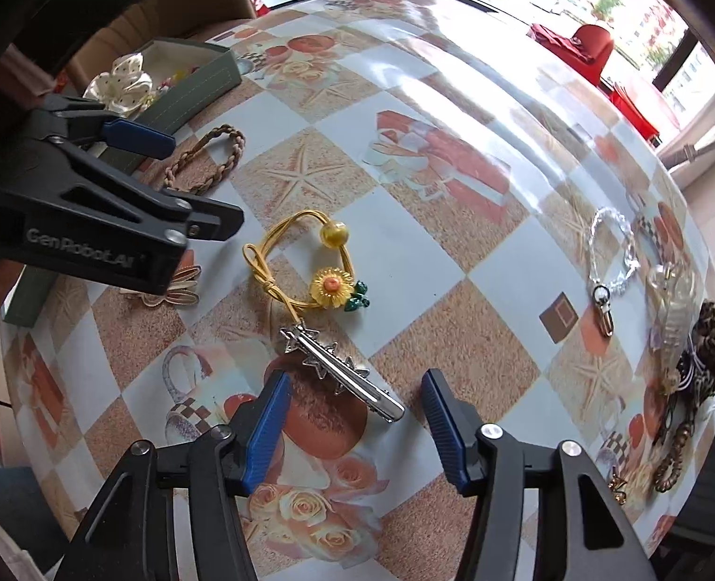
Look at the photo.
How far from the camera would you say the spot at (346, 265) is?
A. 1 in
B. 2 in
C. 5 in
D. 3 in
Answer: C
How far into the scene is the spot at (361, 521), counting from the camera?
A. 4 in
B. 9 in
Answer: A
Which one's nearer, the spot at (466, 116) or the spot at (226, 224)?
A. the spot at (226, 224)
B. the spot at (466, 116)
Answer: A
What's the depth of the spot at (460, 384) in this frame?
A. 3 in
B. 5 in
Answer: B
